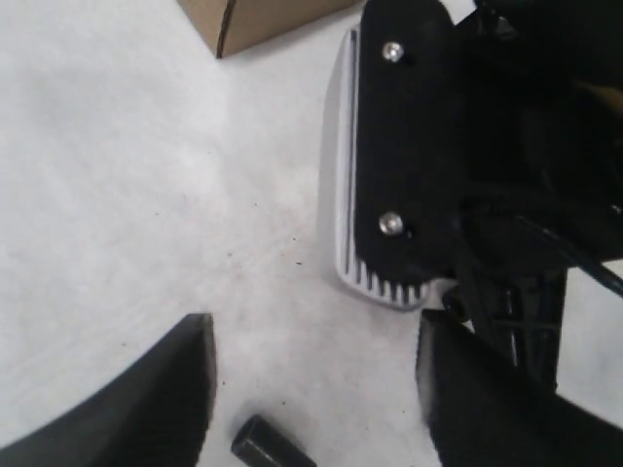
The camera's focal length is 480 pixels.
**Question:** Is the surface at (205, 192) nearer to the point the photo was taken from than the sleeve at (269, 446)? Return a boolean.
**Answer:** False

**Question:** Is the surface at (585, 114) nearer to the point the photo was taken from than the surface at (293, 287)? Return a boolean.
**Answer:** True

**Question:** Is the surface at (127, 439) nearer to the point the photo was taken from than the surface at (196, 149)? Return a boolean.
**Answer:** True

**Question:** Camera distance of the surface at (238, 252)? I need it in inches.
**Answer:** 9

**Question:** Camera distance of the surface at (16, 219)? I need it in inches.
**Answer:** 8

